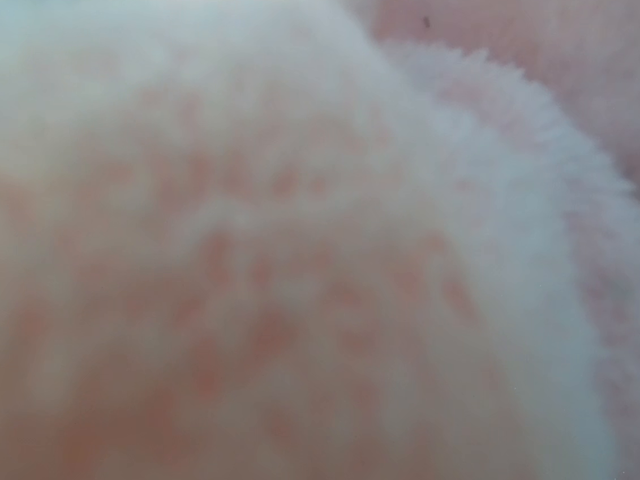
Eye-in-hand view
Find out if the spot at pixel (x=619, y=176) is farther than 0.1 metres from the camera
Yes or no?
No.
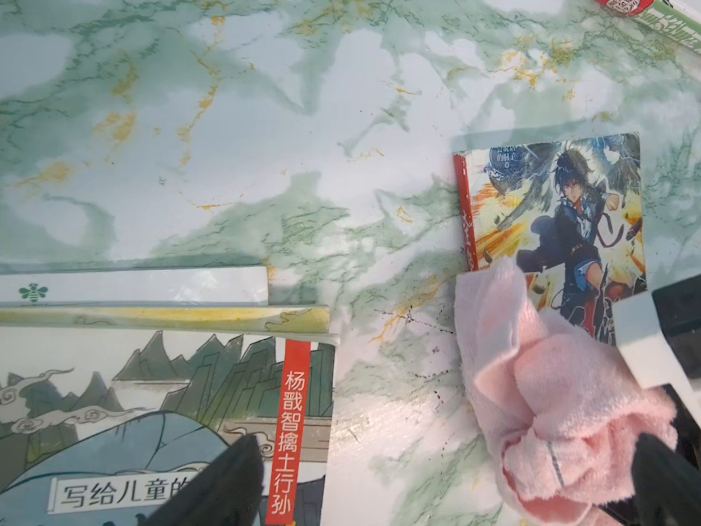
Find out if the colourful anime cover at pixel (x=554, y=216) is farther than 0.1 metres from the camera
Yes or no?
Yes.
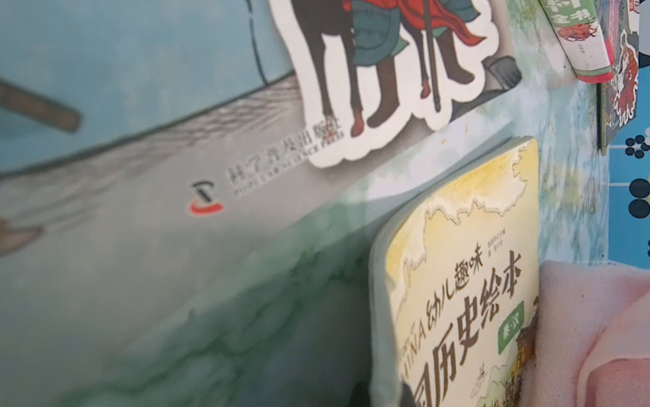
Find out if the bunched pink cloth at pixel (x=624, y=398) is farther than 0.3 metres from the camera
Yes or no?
No.
